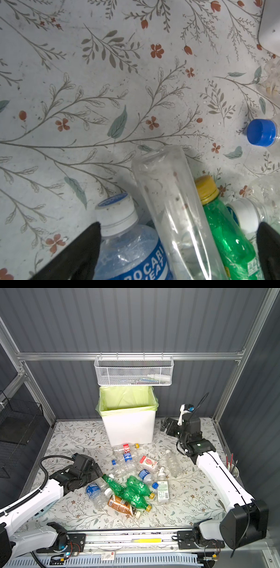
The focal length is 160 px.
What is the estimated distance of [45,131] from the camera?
181mm

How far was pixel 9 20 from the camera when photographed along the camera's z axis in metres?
0.185

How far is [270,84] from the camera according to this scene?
17.6 centimetres

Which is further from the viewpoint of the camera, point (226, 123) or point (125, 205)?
point (226, 123)

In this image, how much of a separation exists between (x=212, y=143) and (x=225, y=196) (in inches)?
2.56

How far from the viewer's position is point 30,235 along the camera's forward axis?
0.176 metres

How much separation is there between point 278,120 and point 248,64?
3.33 inches

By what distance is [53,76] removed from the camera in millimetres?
185

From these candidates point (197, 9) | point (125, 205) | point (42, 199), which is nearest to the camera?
point (125, 205)

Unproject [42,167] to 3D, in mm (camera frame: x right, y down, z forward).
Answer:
(-87, 24, 180)

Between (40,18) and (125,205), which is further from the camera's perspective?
(40,18)

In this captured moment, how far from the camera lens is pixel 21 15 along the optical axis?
0.610 ft

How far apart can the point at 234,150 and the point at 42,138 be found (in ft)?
0.687

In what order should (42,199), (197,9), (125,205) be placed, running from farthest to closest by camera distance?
(197,9), (42,199), (125,205)

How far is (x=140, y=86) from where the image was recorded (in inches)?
7.43

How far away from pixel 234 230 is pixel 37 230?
179mm

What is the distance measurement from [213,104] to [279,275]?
16.6 centimetres

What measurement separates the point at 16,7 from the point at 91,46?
0.069 m

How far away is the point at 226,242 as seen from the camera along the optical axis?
0.428 ft

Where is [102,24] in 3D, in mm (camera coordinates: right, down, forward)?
(-38, -116, 190)

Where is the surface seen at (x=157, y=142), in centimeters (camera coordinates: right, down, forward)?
(2.2, 0.3, 18.7)

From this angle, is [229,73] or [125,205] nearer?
[125,205]

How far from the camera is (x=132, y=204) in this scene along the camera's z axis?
146 mm
